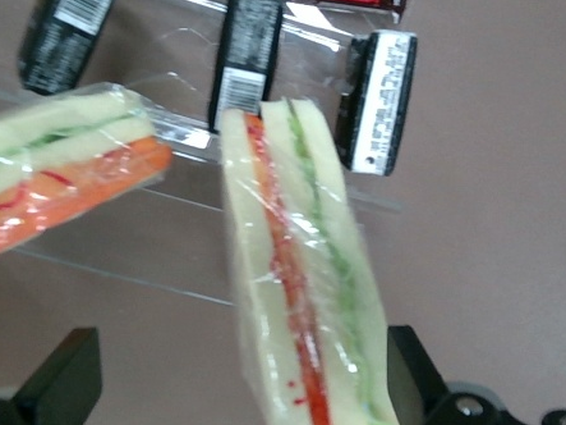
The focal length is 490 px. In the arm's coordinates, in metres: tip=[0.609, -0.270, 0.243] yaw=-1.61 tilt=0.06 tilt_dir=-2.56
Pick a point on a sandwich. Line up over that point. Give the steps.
Sandwich: pixel (304, 289)
Spot straight below the gripper: (250, 293)
Offset right in the picture ~ 0.021 m
Offset up in the picture ~ 0.000 m
Picture right, in the arm's axes = (cos(yaw), sin(yaw)) = (cos(-1.61), sin(-1.61)) = (-0.039, -0.999)
Picture up, in the arm's axes = (-sin(yaw), cos(yaw)) = (0.999, -0.039)
Move = offset right * picture right + offset up * picture up = 0.021 * (-0.039, -0.999) + 0.000 * (0.999, -0.039) = (-0.001, -0.021) m
New position = tip + move = (0.609, -0.270) + (-0.001, -0.021) = (0.608, -0.291) m
Length of the move = sqrt((-0.001)**2 + (-0.021)**2) = 0.021 m
Lined up to begin with (within 0.02 m)? 0.021 >= 0.02, so no
